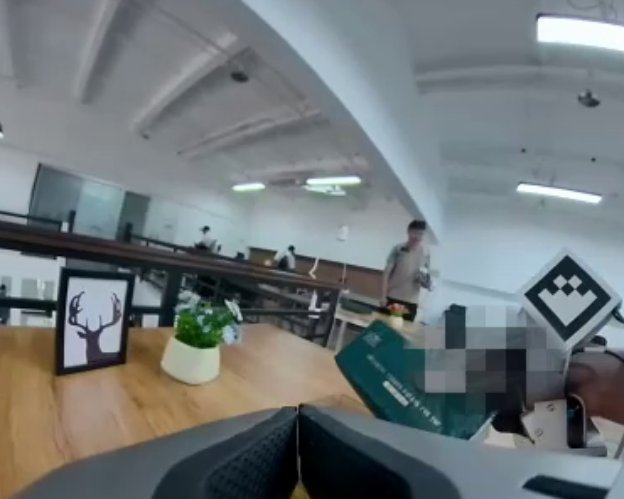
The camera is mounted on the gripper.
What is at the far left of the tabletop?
It is a black picture frame showing a deer with antlers.
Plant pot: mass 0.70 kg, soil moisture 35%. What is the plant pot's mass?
The plant pot's mass is 0.70 kg.
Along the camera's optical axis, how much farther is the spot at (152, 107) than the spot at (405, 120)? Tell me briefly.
by 1.38 metres
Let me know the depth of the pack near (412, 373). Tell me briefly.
It's 0.24 metres away.
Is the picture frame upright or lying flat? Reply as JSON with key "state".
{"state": "upright"}
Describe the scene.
A gripper's dark jaws reach over a wooden table in a bright, white-walled indoor space with ceiling lights. On the table are a framed deer picture, a small potted plant and a green box beside some robotic equipment. A person stands in the background, and others are farther away behind a dark railing.
